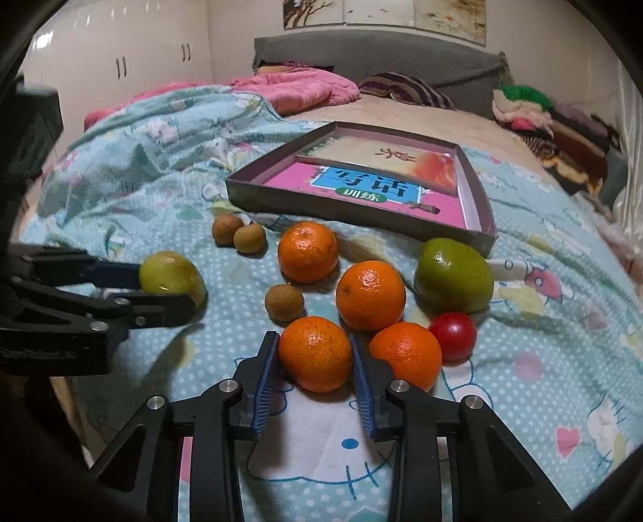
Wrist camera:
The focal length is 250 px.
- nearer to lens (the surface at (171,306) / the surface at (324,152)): the surface at (171,306)
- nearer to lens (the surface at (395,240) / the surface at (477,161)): the surface at (395,240)
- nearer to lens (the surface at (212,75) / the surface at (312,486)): the surface at (312,486)
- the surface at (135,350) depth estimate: 4.6 in
